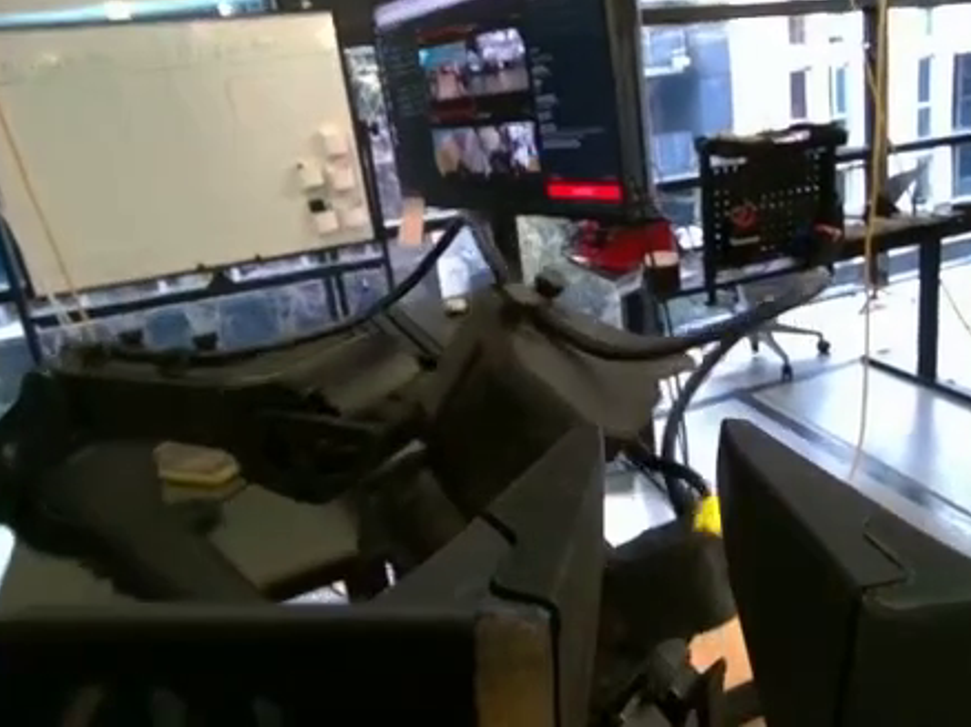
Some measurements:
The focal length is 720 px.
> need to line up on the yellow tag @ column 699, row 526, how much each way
2.7 cm to the right, 10.1 cm down
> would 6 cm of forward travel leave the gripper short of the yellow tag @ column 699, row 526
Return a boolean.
true
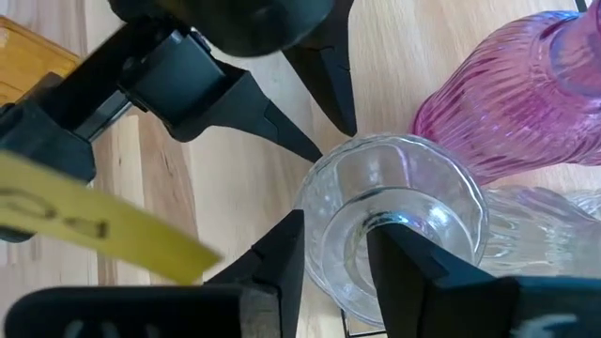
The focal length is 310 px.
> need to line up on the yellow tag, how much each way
7.3 cm to the left, 2.2 cm up
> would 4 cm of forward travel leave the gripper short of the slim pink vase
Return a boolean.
false
